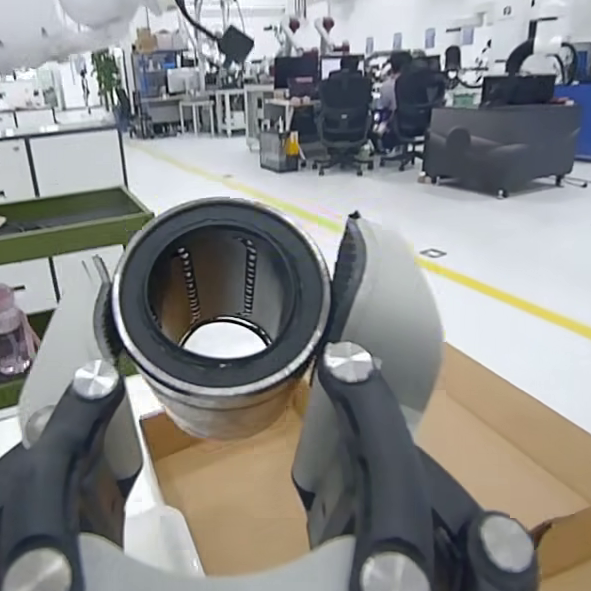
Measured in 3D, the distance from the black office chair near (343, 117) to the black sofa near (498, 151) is 57.8 inches.
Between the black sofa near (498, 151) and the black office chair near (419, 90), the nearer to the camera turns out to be the black sofa.
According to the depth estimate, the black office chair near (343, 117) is 171.6 inches from the camera.
